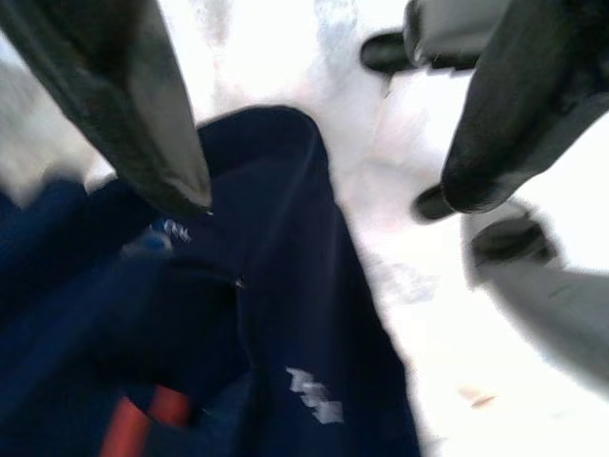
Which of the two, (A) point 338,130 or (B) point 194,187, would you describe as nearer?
(B) point 194,187

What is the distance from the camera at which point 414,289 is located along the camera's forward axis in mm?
837

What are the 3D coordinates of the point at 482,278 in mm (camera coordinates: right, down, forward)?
(177, 43, 372)

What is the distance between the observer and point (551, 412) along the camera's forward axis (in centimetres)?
95.8

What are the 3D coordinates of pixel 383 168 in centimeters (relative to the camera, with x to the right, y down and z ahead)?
(15.5, -12.7, 73.2)

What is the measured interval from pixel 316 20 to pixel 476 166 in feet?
2.188

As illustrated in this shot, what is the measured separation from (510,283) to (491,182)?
29.4cm

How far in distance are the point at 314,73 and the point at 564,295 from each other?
0.548 m

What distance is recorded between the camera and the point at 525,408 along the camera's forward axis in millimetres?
955

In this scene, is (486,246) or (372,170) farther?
(372,170)

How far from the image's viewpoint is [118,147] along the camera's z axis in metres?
0.065

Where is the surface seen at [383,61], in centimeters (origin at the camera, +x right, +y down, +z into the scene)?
(13.8, -29.2, 64.2)

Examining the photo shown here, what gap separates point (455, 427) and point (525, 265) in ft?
2.651

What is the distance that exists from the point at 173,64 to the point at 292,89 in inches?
26.07

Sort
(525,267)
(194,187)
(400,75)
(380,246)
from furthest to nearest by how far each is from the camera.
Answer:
(380,246), (400,75), (525,267), (194,187)

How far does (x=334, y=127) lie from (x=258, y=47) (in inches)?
7.72

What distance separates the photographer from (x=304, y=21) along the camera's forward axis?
2.142 feet

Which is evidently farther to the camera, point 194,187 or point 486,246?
point 486,246

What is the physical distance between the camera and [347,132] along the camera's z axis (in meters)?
0.712

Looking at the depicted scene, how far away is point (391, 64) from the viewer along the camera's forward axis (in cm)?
64.1

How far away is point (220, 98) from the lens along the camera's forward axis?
0.715 metres

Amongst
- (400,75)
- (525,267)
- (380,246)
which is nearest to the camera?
(525,267)

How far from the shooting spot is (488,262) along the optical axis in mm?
381
